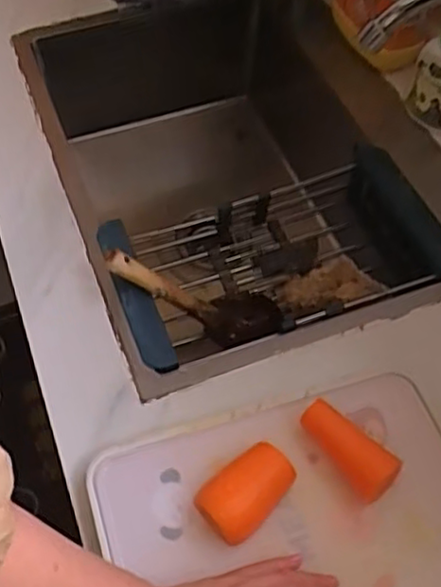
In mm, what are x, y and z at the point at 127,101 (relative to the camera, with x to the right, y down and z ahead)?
(-152, -310, 1087)

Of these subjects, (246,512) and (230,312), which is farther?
(230,312)

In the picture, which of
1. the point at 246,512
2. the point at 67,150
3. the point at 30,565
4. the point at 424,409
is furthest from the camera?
the point at 67,150

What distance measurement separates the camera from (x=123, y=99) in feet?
3.548

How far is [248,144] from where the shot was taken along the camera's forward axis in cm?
121.0

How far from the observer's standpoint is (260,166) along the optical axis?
1.238 m

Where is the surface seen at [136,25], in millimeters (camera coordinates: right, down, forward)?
(-124, -391, 985)

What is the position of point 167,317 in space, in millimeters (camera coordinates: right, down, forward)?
(-65, 28, 798)

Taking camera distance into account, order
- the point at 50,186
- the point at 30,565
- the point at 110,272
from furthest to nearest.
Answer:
the point at 50,186 > the point at 110,272 > the point at 30,565

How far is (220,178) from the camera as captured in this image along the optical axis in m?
1.256

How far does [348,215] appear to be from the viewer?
2.902ft

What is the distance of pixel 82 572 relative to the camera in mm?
429

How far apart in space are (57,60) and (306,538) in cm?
75.9

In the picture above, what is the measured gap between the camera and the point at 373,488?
0.553 m

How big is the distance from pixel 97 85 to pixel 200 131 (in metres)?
0.213

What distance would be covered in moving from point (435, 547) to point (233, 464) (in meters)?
0.178

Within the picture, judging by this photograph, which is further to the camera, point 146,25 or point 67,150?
point 67,150

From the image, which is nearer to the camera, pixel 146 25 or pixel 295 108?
pixel 146 25

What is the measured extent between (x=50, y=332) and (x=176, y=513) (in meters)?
0.247

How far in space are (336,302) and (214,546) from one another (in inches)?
11.75

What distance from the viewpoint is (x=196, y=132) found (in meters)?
1.184

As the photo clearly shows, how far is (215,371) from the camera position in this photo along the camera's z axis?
0.663m

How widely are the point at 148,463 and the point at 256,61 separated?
73.5 centimetres
